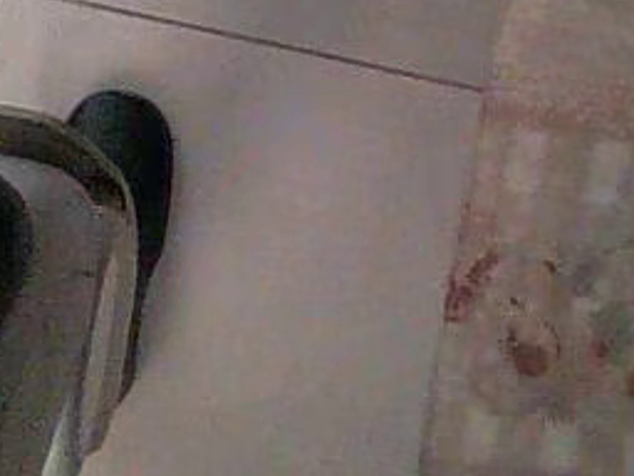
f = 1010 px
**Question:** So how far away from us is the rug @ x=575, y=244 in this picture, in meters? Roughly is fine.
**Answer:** 0.64

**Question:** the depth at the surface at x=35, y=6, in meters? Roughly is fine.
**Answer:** 0.58

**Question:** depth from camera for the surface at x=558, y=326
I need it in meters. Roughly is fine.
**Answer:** 0.65

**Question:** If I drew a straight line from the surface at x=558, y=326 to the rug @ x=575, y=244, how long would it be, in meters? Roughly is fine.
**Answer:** 0.05

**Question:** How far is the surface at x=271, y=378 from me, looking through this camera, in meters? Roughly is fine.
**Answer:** 0.64

